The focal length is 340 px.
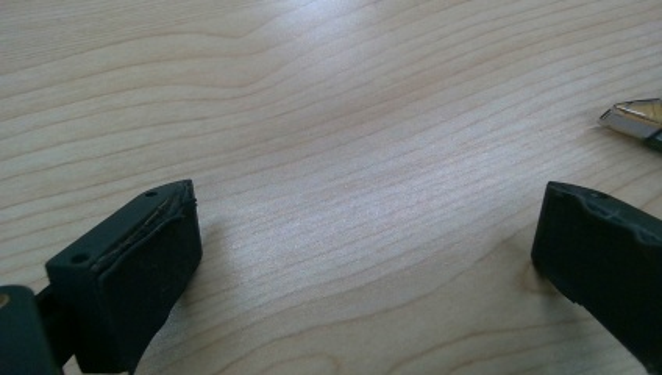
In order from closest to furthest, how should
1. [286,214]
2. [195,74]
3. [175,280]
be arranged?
[175,280], [286,214], [195,74]

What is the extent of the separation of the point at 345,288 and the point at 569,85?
10.6cm

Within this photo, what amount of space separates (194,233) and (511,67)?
0.120 meters

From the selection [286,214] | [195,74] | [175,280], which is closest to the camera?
[175,280]

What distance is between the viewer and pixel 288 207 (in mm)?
101

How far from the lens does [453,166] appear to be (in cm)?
10.6

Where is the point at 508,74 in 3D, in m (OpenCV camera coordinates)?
(0.065, -0.041, 0.121)

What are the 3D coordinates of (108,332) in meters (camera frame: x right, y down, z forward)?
(-0.037, 0.024, 0.056)

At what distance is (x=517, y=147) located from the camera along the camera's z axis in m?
0.108

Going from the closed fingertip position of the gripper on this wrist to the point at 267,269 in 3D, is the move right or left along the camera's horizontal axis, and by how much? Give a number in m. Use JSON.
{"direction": "left", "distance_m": 0.028}

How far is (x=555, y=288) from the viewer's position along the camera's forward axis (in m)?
0.091

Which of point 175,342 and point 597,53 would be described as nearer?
point 175,342

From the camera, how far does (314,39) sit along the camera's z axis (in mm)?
129

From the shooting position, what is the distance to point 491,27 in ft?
0.430

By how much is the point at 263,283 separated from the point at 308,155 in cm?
4.1

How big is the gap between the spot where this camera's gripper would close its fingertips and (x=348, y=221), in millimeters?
15

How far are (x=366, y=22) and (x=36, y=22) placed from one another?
13.1cm

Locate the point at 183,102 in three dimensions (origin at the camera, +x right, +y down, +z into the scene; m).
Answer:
(-0.051, -0.029, 0.117)

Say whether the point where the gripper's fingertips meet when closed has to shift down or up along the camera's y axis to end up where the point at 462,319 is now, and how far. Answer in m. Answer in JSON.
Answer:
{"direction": "down", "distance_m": 0.028}

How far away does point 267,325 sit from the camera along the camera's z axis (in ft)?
0.287

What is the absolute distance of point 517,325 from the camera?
87 mm

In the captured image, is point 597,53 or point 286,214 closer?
point 286,214

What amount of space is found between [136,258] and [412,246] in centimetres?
6.8

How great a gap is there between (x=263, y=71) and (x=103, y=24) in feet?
0.231

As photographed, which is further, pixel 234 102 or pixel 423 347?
pixel 234 102

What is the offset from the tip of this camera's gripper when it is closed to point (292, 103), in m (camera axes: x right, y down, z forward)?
(-0.023, -0.035, 0.004)

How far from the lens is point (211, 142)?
0.361 ft
